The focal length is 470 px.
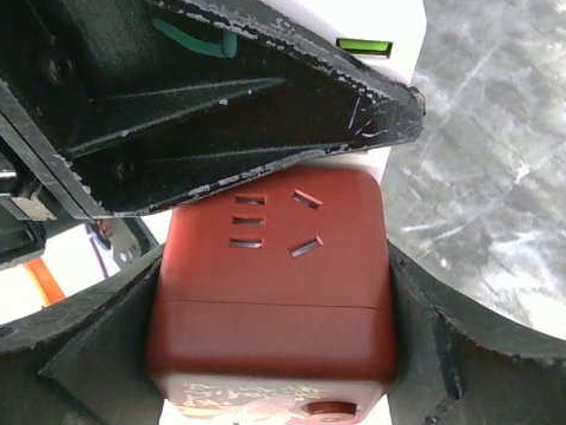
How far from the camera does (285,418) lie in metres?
0.13

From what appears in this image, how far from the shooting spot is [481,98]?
154 millimetres

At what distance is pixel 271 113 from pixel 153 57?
2.7cm

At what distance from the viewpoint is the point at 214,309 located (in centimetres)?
10.3

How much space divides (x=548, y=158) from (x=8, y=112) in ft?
0.49

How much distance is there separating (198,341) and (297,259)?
0.03m

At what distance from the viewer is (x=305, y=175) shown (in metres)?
0.12

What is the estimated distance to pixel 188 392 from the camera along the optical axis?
111 mm

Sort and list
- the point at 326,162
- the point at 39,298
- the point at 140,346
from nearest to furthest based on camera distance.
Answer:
1. the point at 140,346
2. the point at 326,162
3. the point at 39,298

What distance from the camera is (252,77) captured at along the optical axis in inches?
3.77

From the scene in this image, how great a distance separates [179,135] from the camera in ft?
0.36

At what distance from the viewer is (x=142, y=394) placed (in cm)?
10.8

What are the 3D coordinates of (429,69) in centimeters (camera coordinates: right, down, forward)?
(5.3, -5.2, 16.3)

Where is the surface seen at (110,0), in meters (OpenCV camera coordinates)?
(-0.032, -0.039, 0.083)

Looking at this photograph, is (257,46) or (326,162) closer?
(257,46)

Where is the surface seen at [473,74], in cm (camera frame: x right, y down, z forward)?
(6.4, -4.6, 15.2)

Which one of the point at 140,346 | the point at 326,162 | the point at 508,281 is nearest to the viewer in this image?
the point at 140,346

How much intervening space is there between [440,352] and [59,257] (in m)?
0.74

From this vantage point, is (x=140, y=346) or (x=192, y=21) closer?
(x=192, y=21)

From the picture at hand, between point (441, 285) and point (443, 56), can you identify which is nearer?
point (441, 285)

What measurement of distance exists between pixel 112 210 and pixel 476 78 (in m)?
0.12

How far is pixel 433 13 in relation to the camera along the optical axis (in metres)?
0.15

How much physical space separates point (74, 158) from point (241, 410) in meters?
0.07
